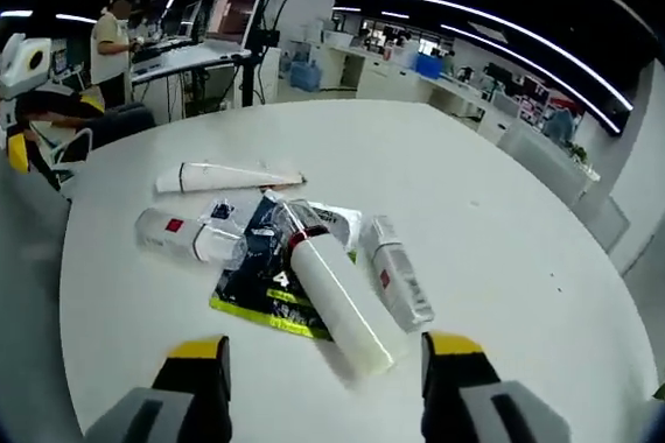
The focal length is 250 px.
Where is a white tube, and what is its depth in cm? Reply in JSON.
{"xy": [365, 332], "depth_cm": 15.5}
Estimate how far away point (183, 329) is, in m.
0.16
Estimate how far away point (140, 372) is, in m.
0.12
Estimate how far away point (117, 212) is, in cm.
22.6
